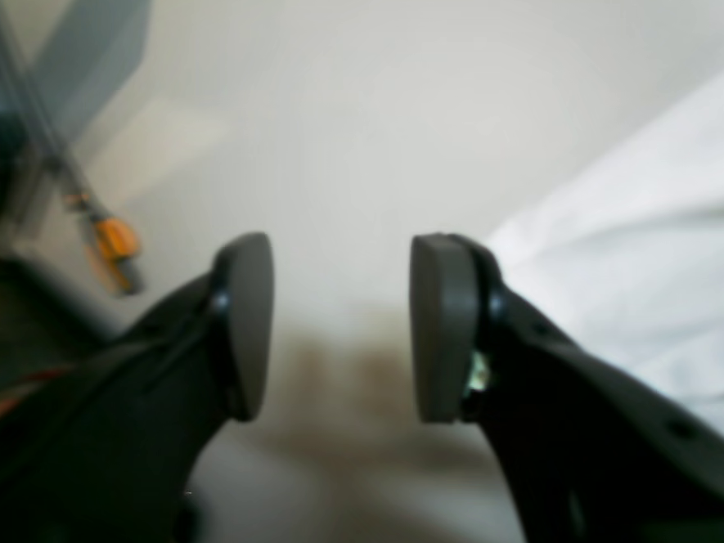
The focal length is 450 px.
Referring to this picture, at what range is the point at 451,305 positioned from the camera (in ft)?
0.29

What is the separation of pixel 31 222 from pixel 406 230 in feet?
1.99

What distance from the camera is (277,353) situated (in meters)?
0.33

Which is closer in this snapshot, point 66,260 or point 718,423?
point 718,423

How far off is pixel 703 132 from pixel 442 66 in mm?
102

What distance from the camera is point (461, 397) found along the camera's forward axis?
95mm

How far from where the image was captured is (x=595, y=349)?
0.603 ft

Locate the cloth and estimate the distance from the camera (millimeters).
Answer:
(703, 230), 154 millimeters

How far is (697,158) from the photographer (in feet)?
0.50

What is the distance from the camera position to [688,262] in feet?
0.52

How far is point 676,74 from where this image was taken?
150mm

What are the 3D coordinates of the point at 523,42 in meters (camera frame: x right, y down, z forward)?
(0.062, -0.089, 0.176)

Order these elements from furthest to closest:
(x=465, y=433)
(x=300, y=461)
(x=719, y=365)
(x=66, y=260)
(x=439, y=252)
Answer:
(x=66, y=260)
(x=300, y=461)
(x=465, y=433)
(x=719, y=365)
(x=439, y=252)

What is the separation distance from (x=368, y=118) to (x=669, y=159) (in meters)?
0.13

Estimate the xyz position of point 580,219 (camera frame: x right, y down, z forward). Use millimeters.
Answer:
(86, -20, 178)

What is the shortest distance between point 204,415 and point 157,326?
2.2 cm

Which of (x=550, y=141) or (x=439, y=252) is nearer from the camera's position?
(x=439, y=252)

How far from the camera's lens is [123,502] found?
67 mm
